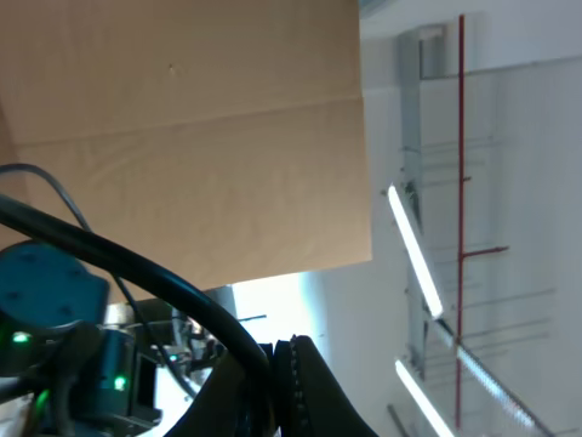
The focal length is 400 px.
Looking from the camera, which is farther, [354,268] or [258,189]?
[354,268]

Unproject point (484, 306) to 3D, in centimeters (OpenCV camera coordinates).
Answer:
(167.7, 76.5, 349.4)

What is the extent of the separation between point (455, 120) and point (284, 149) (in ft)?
8.62

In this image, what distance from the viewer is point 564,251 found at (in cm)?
295.4

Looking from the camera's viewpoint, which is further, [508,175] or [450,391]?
[450,391]

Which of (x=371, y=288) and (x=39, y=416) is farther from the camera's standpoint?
(x=371, y=288)

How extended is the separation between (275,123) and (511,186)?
291.7 centimetres

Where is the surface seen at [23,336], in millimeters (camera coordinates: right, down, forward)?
(-144, 63, 203)

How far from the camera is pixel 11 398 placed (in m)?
0.24

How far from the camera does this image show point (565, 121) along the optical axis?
2.67 m

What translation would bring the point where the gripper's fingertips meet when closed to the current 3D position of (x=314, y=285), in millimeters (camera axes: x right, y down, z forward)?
(216, 583, 3537)

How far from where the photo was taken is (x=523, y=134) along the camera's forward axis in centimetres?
298.0

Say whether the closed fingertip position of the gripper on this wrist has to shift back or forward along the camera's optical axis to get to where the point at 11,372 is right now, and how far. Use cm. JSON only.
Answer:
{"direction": "forward", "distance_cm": 12.2}

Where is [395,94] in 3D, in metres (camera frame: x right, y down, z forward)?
(0.885, -1.056, 3.389)

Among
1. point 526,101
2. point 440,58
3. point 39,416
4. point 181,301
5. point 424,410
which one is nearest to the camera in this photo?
point 181,301

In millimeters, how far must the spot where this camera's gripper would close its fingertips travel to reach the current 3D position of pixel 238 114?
828

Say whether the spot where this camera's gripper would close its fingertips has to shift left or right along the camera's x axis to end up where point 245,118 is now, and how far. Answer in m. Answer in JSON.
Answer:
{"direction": "left", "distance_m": 0.097}

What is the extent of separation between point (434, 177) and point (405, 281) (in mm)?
1052

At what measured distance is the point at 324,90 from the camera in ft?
2.90

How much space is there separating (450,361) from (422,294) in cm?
77.9

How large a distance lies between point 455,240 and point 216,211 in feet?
9.56

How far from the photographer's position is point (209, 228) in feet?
3.09

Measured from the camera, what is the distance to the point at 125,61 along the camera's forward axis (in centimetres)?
80.4

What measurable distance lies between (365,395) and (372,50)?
10.906 ft

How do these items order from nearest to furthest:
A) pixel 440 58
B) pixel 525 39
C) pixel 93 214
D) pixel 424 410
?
pixel 93 214
pixel 525 39
pixel 440 58
pixel 424 410

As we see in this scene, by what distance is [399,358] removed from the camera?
398.7 cm

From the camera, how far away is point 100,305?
0.779 ft
